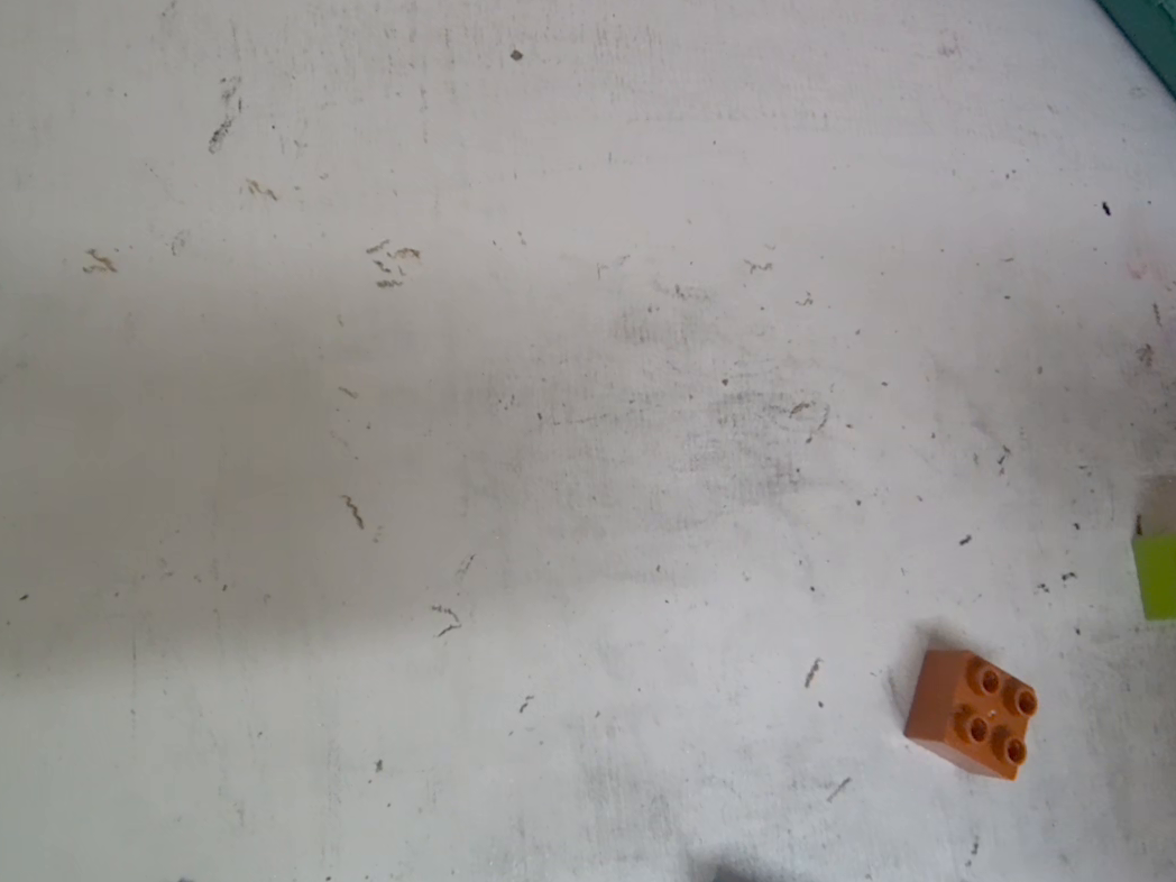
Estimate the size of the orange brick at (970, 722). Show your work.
True span ≈ 3.4 cm
Opposite edges: (958, 764), (988, 663)
Span in the image = √((988 − 958)² + (764 − 663)²) = 105 px
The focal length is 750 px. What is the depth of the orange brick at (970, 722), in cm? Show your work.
Distance = focal length × true span ÷ span in the image = 750 × 3.4 ÷ 105 = 24.3 cm
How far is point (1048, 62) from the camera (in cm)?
34.9
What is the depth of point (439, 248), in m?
0.25
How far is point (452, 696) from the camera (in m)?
0.23
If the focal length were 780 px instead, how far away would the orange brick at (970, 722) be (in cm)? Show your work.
Distance = focal length × true span ÷ span in the image = 780 × 3.4 ÷ 105 = 25.3 cm
